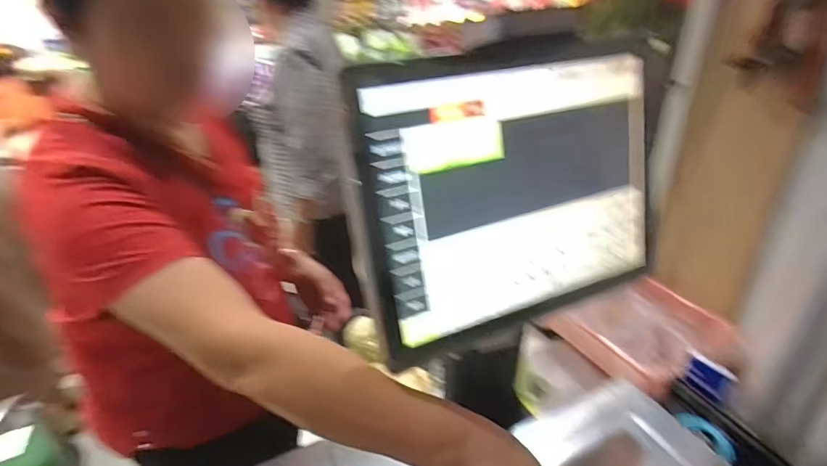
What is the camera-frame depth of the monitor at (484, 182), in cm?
46.3
